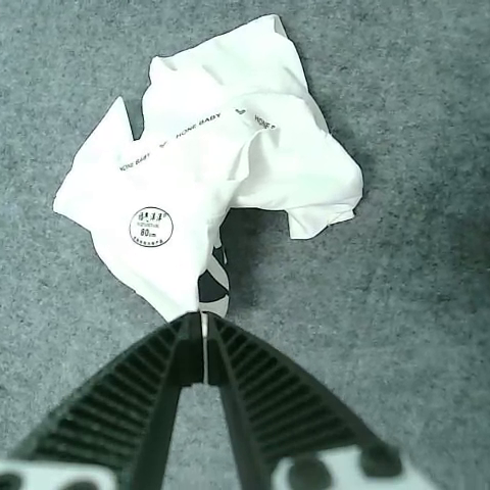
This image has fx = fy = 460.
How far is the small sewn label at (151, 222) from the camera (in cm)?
24.8
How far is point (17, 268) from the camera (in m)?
0.344
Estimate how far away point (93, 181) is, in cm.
28.5
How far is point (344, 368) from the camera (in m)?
0.282
